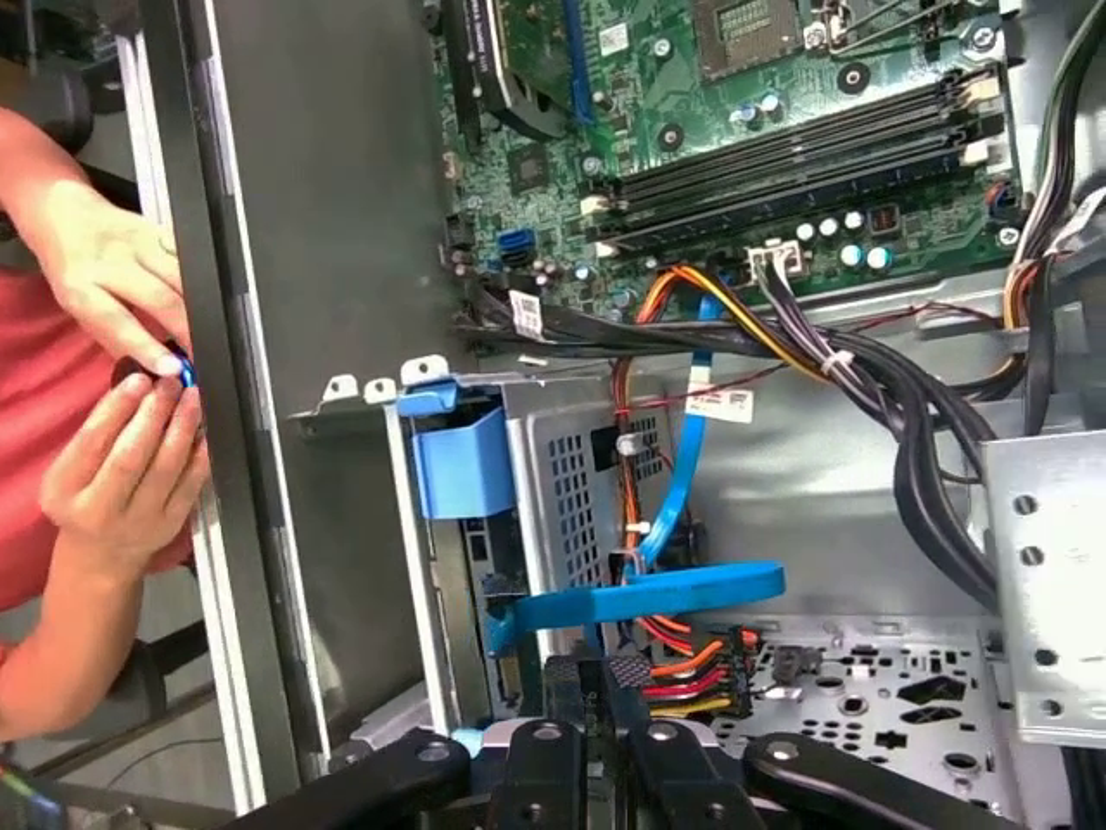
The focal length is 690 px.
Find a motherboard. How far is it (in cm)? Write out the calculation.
Pixel: (631, 137)
Endpoints: (444, 159), (1015, 159)
Span in pixels = 1015 − 444 = 571 px
Physical span ≈ 25.2 cm
Depth = focal length × physical span ÷ span in pixels = 690 × 25.2 ÷ 571 = 30.5 cm
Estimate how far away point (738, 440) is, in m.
0.321
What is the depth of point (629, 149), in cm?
31.4
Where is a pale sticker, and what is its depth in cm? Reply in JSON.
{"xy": [524, 303], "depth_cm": 26.2}
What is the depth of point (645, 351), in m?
0.262
